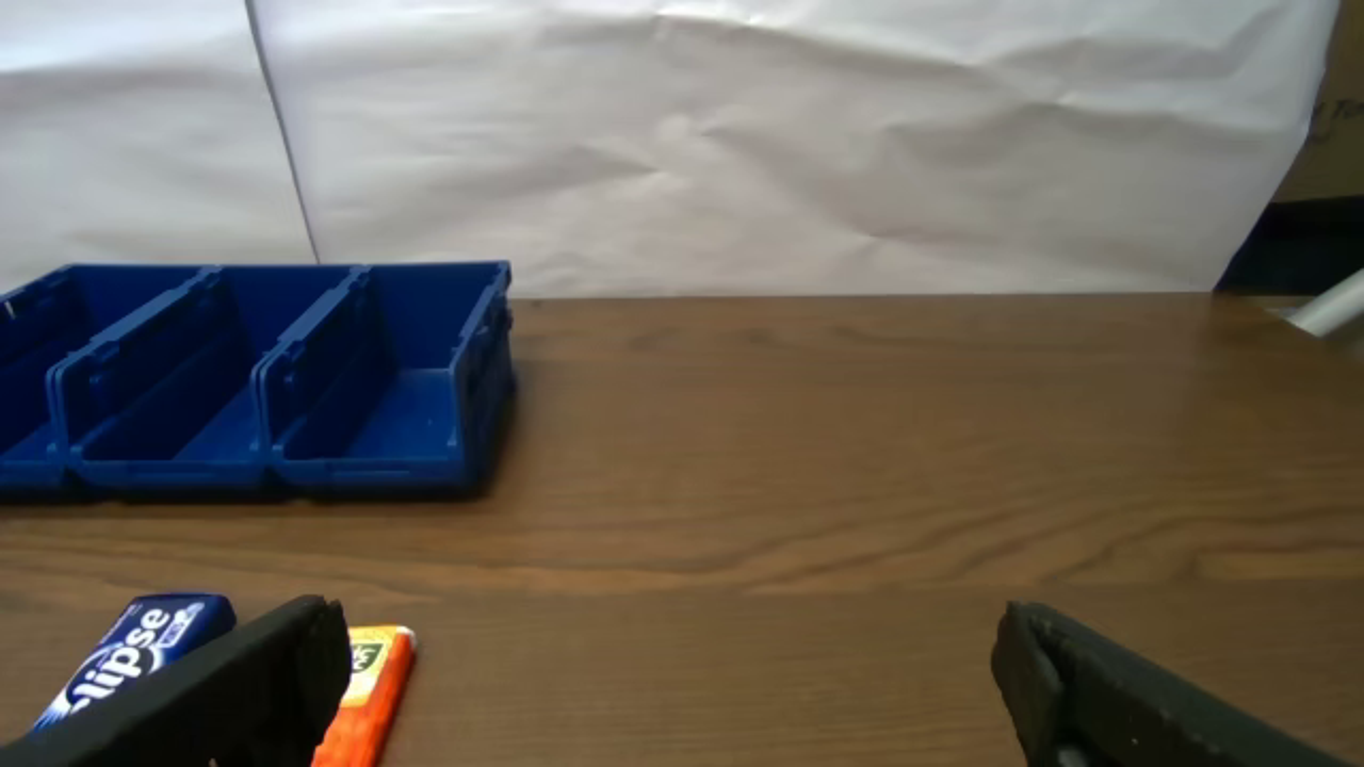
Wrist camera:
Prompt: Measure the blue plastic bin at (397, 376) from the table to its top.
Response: 3.2 in

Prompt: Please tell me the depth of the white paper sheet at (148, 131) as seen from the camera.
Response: 20.8 in

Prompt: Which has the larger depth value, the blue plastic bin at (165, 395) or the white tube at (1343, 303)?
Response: The white tube

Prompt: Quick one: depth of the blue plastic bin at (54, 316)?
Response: 17.2 in

